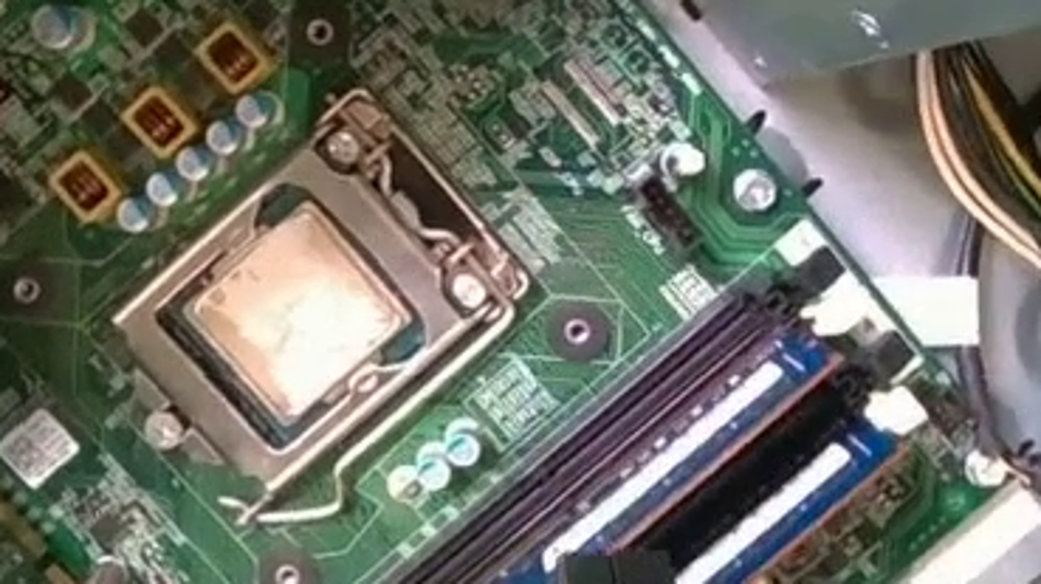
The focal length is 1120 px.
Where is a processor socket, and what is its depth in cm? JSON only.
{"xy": [314, 317], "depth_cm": 20.9}
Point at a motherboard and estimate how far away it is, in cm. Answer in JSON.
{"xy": [227, 246], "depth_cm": 20.9}
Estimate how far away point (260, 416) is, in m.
0.213
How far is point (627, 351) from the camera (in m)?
0.216
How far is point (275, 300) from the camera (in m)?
0.209
